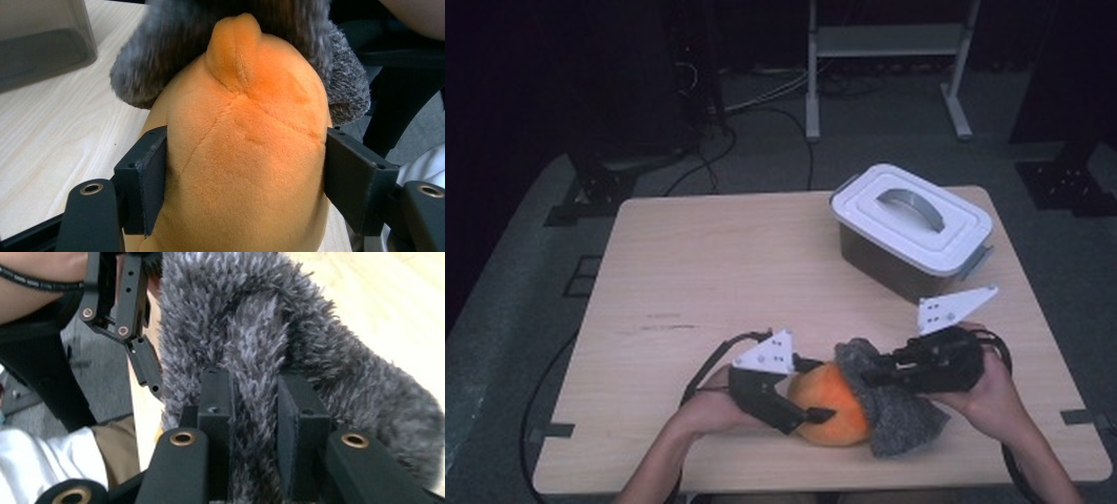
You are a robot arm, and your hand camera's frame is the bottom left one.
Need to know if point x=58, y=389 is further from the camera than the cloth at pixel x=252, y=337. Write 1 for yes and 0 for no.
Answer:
1
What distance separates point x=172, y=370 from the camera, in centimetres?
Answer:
9.4
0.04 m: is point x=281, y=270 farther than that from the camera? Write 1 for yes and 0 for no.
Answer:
1
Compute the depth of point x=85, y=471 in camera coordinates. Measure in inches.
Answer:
14.0
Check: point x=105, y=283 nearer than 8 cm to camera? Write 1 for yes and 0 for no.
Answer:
0
